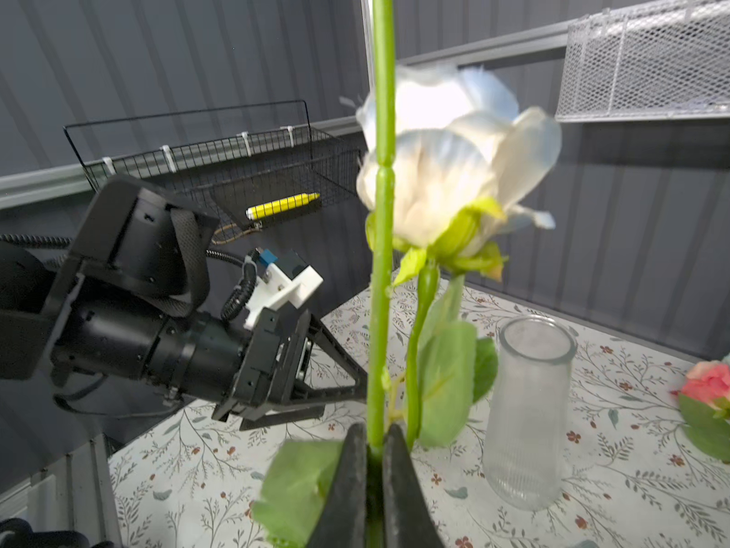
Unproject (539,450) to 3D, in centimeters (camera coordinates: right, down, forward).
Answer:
(17.9, 16.8, 30.9)

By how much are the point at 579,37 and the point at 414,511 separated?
50.4cm

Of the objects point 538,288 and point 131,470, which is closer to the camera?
point 131,470

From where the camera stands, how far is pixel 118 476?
0.462m

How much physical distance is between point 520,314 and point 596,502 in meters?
0.338

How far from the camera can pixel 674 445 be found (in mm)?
376

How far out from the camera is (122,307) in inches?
8.36

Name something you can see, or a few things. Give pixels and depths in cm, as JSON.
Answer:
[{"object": "tall white rose", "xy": [379, 238], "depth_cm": 6.7}]

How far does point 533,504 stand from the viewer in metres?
0.341

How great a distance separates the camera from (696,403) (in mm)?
395

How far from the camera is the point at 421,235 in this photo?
0.337 ft

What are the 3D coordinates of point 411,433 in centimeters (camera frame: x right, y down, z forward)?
(1.7, 5.5, 11.4)

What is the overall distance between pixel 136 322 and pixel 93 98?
1.284ft

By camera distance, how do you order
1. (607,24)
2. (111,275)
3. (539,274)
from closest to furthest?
(111,275), (607,24), (539,274)

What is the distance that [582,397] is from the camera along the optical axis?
449mm

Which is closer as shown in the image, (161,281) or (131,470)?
(161,281)

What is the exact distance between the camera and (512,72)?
1.740ft

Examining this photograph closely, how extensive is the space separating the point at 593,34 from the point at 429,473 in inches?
21.54
